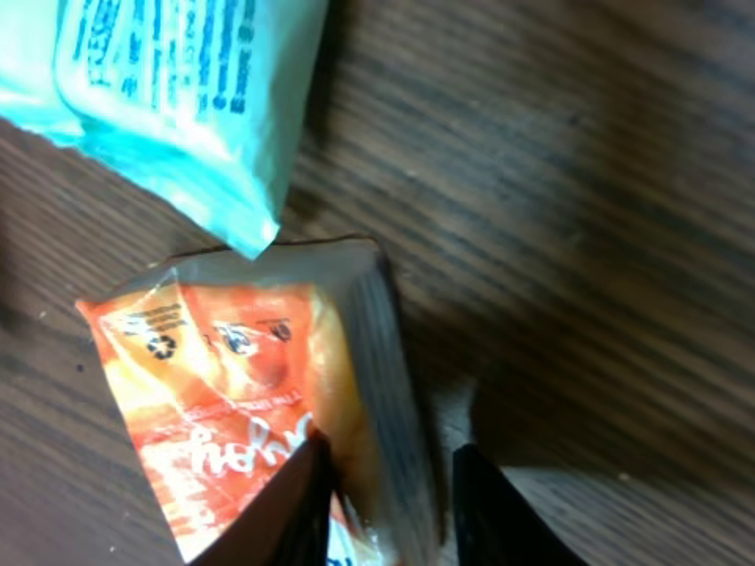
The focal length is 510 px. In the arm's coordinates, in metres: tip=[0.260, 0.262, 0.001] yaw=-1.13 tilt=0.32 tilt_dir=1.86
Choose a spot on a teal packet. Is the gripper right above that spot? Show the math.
Teal packet: pixel (159, 84)
Going straight down, the gripper lands at: (397, 468)
Gap right in the image ≈ -0.031 m
Gap up in the image ≈ 0.066 m
Image right, in the arm's axes = (cos(yaw), sin(yaw)) = (cos(-1.13), sin(-1.13)) = (0.427, -0.904)
Image up, in the arm's axes = (-sin(yaw), cos(yaw)) = (0.904, 0.427)
Move = gap right × image right + gap up × image up = -0.031 × (0.427, -0.904) + 0.066 × (0.904, 0.427) = (0.046, 0.056) m
Target = tip + move = (0.260, 0.262) + (0.046, 0.056) = (0.306, 0.318) m
Length of the move = √(0.046² + 0.056²) = 0.072 m
Lined up (within 0.02 m)? 0.072 ≥ 0.02, so no
